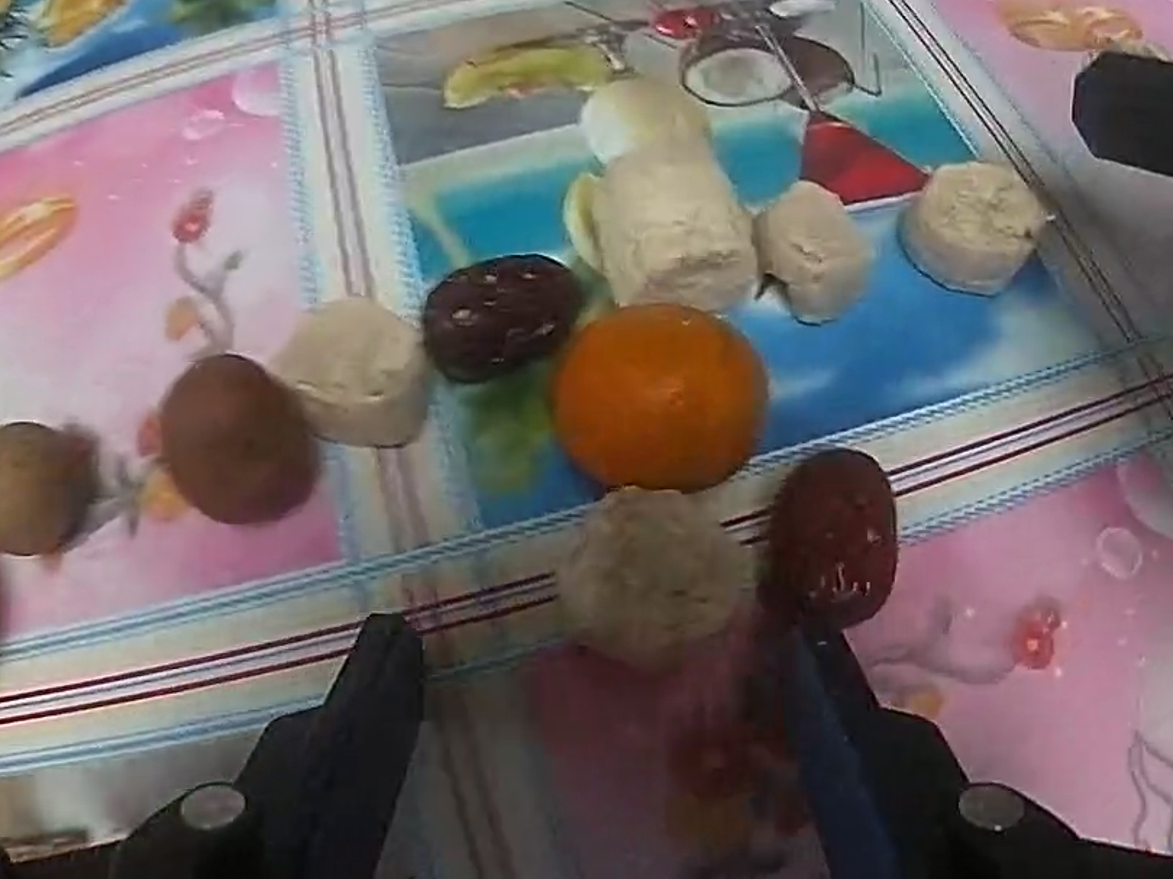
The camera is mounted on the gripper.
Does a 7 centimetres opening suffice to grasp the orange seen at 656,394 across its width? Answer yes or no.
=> yes
